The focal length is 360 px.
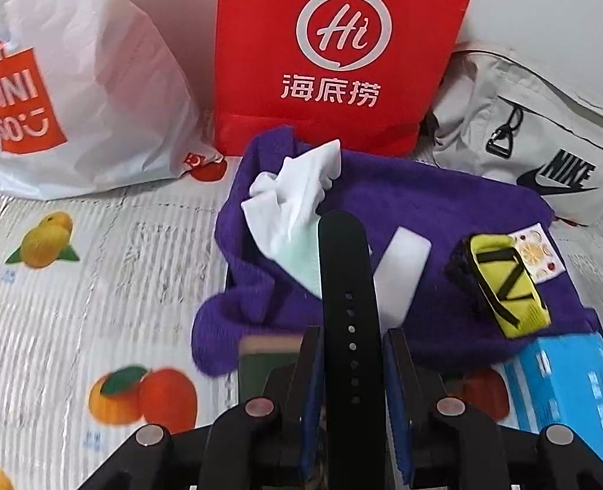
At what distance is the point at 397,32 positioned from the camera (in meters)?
0.279

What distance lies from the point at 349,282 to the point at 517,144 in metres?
0.339

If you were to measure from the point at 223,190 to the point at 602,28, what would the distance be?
2.053 ft

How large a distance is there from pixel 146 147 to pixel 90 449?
25.0 cm

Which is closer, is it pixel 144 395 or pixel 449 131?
pixel 144 395

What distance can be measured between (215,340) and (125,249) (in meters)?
0.137

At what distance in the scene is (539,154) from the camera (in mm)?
343

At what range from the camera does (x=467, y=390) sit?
0.250 m

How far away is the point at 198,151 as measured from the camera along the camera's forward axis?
1.206ft

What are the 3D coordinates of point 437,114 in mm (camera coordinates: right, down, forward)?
(152, -152, 374)

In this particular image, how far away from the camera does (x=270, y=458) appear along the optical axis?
69mm

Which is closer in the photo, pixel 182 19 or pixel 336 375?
pixel 336 375

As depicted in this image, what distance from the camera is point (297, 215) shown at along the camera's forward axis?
0.928ft

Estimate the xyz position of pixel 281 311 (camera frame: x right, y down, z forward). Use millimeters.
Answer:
(-15, 51, 271)

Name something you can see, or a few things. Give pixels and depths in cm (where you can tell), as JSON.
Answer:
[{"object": "table", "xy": [36, 309]}, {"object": "purple towel", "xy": [417, 215], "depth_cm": 36.1}, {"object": "white sponge block", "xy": [406, 268], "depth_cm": 25.1}, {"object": "black watch strap", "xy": [347, 309], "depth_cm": 12.5}, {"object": "yellow pouch", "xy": [511, 286], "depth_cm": 29.2}, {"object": "red paper bag", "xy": [341, 39], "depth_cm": 28.4}]

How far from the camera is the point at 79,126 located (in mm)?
233

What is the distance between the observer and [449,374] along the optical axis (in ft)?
0.843

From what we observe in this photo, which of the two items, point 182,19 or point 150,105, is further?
point 182,19
